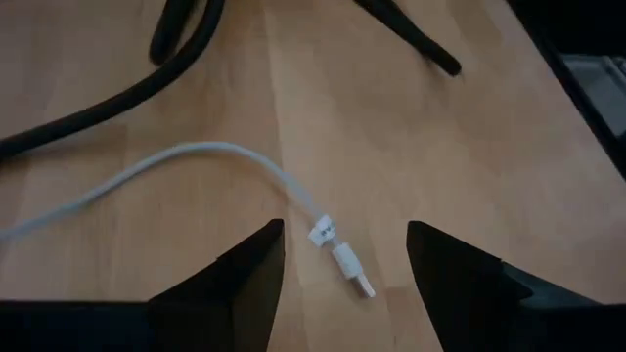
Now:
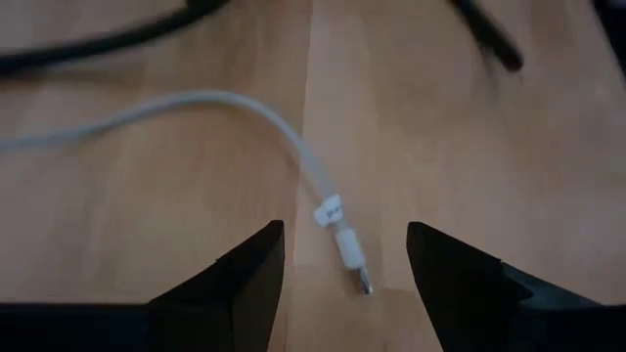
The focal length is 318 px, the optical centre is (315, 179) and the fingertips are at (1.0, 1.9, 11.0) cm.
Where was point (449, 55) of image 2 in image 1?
[398, 69]
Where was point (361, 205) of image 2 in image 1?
[349, 219]
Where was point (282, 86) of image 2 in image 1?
[254, 125]
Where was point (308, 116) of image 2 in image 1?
[284, 148]
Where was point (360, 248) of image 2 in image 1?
[356, 258]
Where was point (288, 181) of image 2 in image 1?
[279, 211]
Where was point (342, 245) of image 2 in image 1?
[339, 259]
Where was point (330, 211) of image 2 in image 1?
[323, 231]
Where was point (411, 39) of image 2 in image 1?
[362, 61]
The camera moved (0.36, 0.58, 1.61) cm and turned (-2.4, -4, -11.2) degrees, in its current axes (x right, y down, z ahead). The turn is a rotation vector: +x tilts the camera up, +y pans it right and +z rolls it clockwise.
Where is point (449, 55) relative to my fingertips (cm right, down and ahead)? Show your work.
In image 1: (398, 69)
Lens distortion: small
With the camera's turn undone = (398, 69) rotated by (2.4, 4, 11.2) degrees = (446, 72)
Disparity in y = 72 - 55 = 17 px
Pixels from centre = 72 - 179 = -107 px
Depth = (focal length * move down - pixels from centre * move ahead) / disparity = (318 * 0.58 - (-107) * 1.61) / 17 = (184.44 - (-172.27)) / 17 = 356.71 / 17 = 21.0 cm
Right of the camera ≈ 8.9 cm
Down from the camera ≈ -8.3 cm
Offset = (right, down, depth) - fingertips = (8.9, -8.3, 21.0) - (1.0, 1.9, 11.0) = (7.9, -10.2, 10.0) cm
Between the fingers? no
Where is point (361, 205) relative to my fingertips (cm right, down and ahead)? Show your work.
In image 1: (349, 219)
Lens distortion: small
With the camera's turn undone = (349, 219) rotated by (2.4, 4, 11.2) degrees = (364, 214)
Disparity in y = 214 - 205 = 9 px, too small to triangulate
Depth ≈ 15.8 cm
Right of the camera = (x - centre x) * depth / focal length = (361 - 315) * 15.8 / 318 = 2.3 cm
Down from the camera = (y - centre y) * depth / focal length = (205 - 179) * 15.8 / 318 = 1.3 cm
Offset = (right, down, depth) - fingertips = (2.3, 1.3, 15.8) - (1.0, 1.9, 11.0) = (1.3, -0.6, 4.8) cm
Between the fingers? no
